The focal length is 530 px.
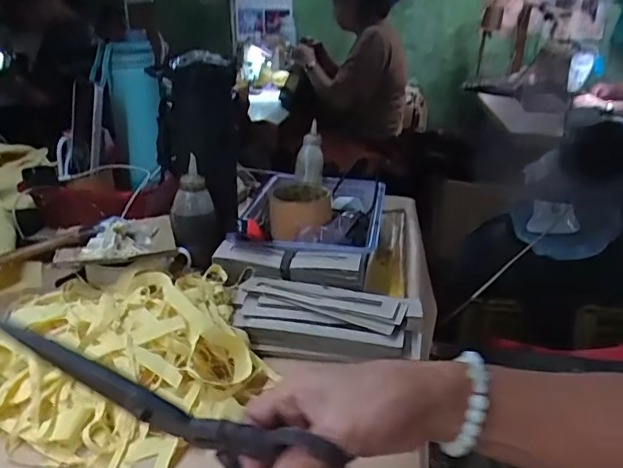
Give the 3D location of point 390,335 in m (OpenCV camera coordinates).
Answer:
(0.071, 0.092, 0.479)

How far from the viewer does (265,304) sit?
51.3 cm

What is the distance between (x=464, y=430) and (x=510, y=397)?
32 mm

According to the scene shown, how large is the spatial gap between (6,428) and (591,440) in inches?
15.96

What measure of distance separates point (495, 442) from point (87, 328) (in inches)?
13.11

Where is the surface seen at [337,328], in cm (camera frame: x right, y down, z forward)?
(2.5, 8.7, 49.0)

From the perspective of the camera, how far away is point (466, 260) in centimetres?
94.3

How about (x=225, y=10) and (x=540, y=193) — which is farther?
(x=225, y=10)

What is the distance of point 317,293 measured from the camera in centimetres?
53.5

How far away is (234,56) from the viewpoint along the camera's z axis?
9.074 feet

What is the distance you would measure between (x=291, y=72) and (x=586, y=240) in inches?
61.09

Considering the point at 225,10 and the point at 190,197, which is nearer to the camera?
the point at 190,197

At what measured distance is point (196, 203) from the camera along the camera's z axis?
1.936 ft

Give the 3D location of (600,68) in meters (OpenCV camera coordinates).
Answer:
(1.060, -0.606, 1.934)

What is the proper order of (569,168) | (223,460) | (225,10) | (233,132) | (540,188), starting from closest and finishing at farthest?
1. (223,460)
2. (233,132)
3. (569,168)
4. (540,188)
5. (225,10)

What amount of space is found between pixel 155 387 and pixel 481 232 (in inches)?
25.52

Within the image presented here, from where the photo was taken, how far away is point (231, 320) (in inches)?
20.29

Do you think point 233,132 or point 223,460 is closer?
point 223,460

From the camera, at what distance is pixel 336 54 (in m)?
2.086

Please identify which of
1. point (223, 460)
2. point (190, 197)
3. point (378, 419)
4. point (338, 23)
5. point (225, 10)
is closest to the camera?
point (378, 419)

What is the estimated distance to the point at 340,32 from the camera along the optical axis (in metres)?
1.997

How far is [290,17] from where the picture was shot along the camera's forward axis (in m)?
2.443

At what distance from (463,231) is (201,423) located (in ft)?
3.975
